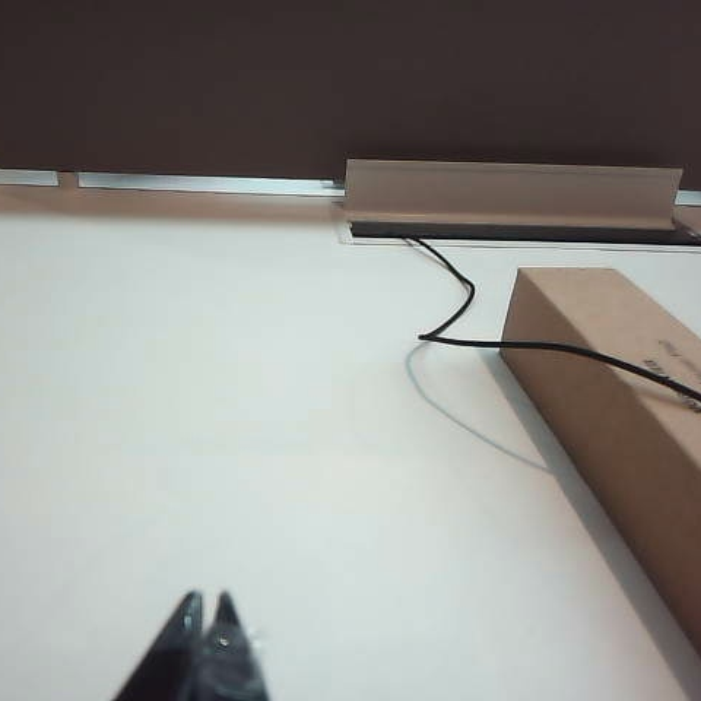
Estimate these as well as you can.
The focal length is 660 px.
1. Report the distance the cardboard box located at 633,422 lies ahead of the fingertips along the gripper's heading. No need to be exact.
about 19 centimeters
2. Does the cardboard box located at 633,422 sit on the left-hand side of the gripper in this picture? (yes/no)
no
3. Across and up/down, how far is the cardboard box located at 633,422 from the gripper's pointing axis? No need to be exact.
right by 17 centimeters, down by 10 centimeters
